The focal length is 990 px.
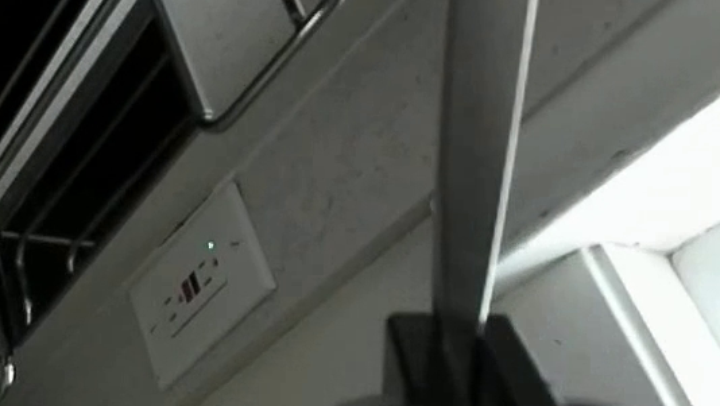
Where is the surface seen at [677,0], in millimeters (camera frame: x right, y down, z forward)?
(131, -84, 436)

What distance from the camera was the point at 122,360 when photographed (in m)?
0.667

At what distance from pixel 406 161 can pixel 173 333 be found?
0.203 meters

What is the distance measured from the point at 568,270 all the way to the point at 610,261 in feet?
0.062

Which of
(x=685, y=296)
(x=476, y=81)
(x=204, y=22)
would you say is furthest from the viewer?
(x=685, y=296)

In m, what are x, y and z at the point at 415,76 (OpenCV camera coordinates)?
(0.028, -0.066, 0.533)

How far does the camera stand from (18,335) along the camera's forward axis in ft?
1.251

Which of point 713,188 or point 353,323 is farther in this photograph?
point 353,323

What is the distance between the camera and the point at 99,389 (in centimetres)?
68.0

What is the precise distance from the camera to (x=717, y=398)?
1.502 feet

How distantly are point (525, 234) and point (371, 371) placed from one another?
0.451 ft

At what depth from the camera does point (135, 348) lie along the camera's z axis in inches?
25.87

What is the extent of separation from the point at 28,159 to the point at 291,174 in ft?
0.701

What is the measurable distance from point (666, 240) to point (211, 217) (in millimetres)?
269

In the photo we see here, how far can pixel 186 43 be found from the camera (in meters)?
0.306

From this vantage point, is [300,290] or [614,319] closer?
[614,319]

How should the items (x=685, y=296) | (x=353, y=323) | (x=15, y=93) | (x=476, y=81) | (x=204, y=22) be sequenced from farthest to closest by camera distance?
1. (x=353, y=323)
2. (x=685, y=296)
3. (x=15, y=93)
4. (x=204, y=22)
5. (x=476, y=81)

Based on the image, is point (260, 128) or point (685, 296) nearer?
point (685, 296)

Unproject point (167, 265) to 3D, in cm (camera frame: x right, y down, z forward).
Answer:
(-12.6, 4.0, 63.5)

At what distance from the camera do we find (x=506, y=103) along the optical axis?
0.147m

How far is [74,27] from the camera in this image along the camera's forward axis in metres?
0.345

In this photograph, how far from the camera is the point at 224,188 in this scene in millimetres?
610

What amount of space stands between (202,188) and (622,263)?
265 mm
